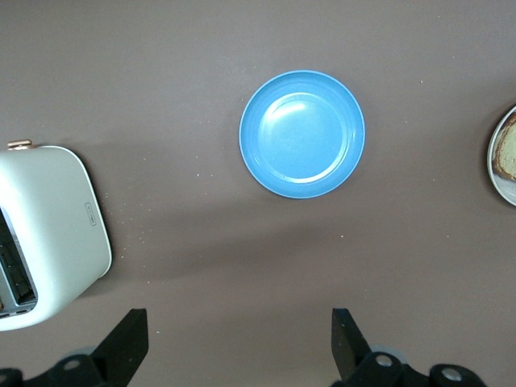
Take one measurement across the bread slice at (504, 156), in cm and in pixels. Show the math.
Physical size ~ 9.0 cm
Endpoints: (504, 123), (504, 178)
Size in pixels = 178 - 123 = 55 px
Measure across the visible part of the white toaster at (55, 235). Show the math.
Physical size ~ 24.2 cm
Endpoints: (55, 146), (55, 313)
Size in pixels = 313 - 146 = 167 px
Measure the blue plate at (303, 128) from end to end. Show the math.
Physical size ~ 19.8 cm
Endpoints: (302, 70), (302, 197)
Size in pixels = 197 - 70 = 127 px
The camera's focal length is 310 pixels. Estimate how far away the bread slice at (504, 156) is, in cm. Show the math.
Distance from the camera = focal length * physical size / size in pixels = 310 * 9.0 / 55 = 50.7 cm
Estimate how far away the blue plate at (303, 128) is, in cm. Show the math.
Distance from the camera = focal length * physical size / size in pixels = 310 * 19.8 / 127 = 48.3 cm
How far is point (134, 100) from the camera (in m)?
0.49
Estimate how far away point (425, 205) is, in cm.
54.1
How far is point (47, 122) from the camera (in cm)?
49.4
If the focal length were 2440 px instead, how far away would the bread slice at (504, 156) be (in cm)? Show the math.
Distance from the camera = focal length * physical size / size in pixels = 2440 * 9.0 / 55 = 399.3 cm
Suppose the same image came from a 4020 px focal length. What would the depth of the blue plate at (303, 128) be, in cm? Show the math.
Distance from the camera = focal length * physical size / size in pixels = 4020 * 19.8 / 127 = 626.7 cm
